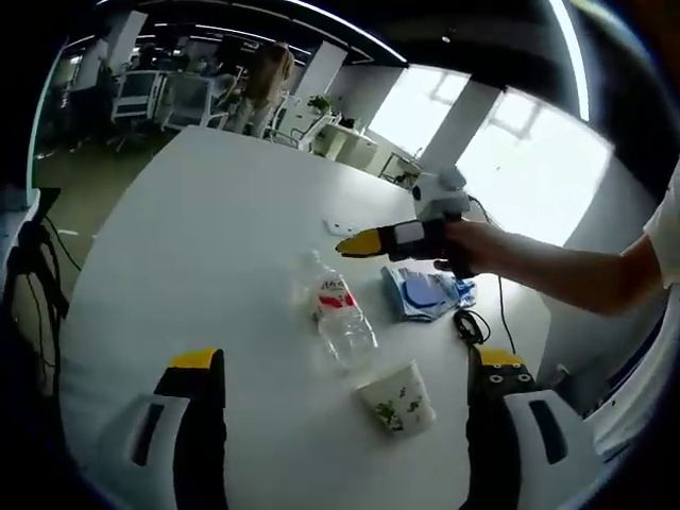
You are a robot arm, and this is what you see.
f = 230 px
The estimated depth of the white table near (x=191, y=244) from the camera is 27.2 cm.
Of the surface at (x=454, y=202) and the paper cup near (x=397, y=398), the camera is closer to the paper cup near (x=397, y=398).
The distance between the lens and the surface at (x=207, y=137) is 58.8 cm.
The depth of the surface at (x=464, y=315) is 47.9 cm.
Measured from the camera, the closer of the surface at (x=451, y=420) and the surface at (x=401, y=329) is the surface at (x=451, y=420).
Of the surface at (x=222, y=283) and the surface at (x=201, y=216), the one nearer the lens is the surface at (x=222, y=283).
